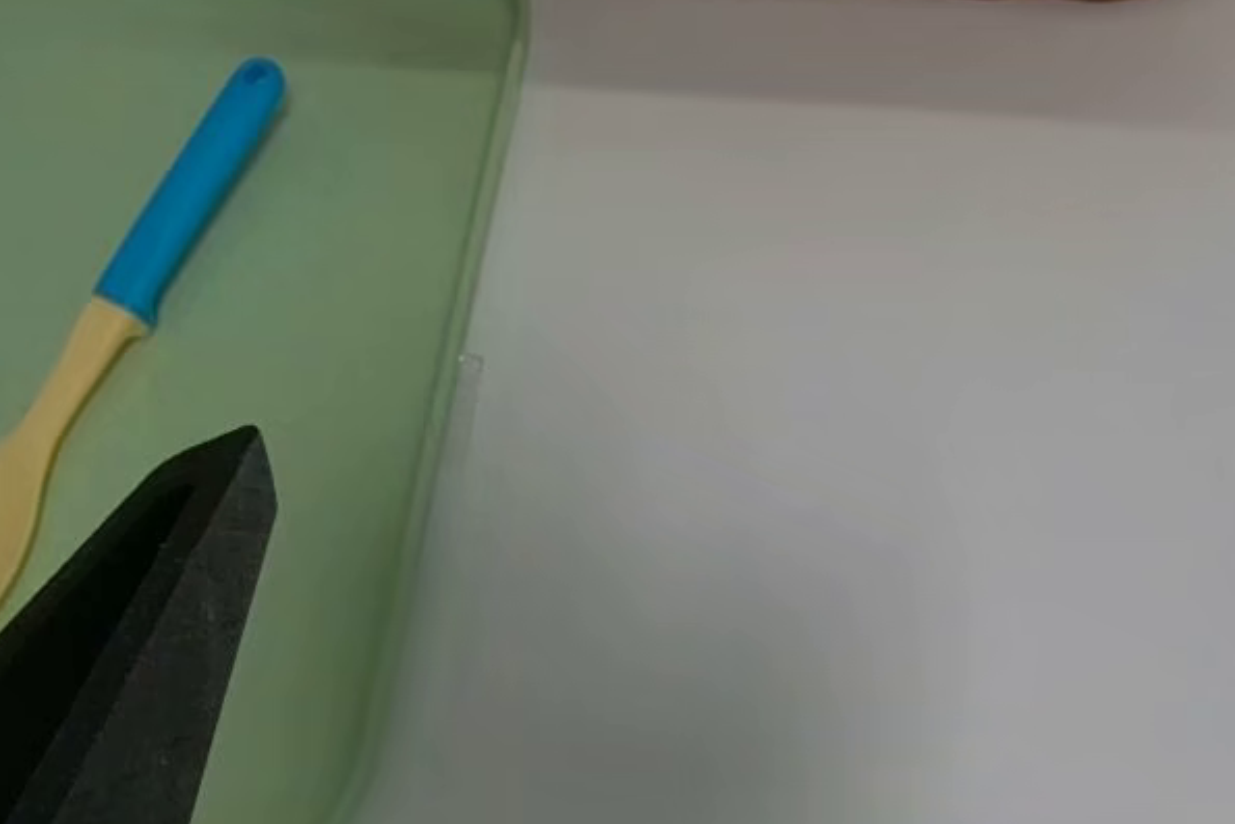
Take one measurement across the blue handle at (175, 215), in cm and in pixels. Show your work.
Actual size ≈ 7.7 cm
Endpoints: (122, 307), (267, 60)
Size in the image = √((267 − 122)² + (307 − 60)²) = 286 px
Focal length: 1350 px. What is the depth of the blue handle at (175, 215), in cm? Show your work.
Distance from the camera = focal length × actual size / size in the image = 1350 × 7.7 / 286 = 36.3 cm
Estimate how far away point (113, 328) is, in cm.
33.7
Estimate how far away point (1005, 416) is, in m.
0.328
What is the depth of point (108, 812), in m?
0.085
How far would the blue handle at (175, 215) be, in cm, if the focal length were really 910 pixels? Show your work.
Distance from the camera = focal length × actual size / size in the image = 910 × 7.7 / 286 = 24.5 cm
